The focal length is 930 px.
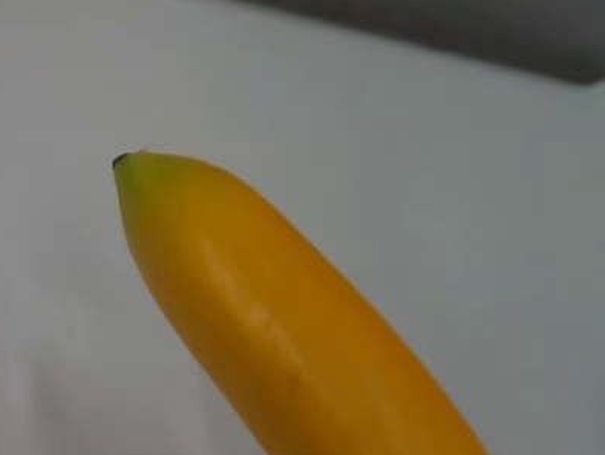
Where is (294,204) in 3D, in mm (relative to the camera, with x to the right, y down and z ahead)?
(-3, -9, 363)

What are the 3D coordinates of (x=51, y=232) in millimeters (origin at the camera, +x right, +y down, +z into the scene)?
(-83, 2, 303)

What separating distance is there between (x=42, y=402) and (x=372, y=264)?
14.5 centimetres

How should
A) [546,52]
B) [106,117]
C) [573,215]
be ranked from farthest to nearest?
[546,52]
[573,215]
[106,117]

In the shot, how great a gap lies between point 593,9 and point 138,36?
300mm

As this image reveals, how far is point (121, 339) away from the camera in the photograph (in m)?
0.285

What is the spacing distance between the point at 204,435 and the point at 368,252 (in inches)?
4.57

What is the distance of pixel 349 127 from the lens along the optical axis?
0.415 meters

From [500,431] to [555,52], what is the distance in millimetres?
332

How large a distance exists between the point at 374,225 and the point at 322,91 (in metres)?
0.083

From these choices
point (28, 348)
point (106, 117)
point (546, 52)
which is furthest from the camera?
point (546, 52)

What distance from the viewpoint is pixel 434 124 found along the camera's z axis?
445 millimetres

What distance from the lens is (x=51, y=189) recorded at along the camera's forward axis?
12.45 inches

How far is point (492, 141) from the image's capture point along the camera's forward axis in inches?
17.97

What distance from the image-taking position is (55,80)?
35.6cm

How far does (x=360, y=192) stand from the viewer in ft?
1.266

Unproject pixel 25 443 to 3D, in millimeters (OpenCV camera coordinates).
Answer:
(-74, 58, 248)

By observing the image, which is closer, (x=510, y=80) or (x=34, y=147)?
(x=34, y=147)

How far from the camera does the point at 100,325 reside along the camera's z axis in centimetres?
28.6

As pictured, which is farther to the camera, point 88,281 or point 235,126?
point 235,126

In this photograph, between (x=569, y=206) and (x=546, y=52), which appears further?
(x=546, y=52)

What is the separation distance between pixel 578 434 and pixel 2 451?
7.89 inches

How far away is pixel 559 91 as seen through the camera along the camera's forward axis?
521mm
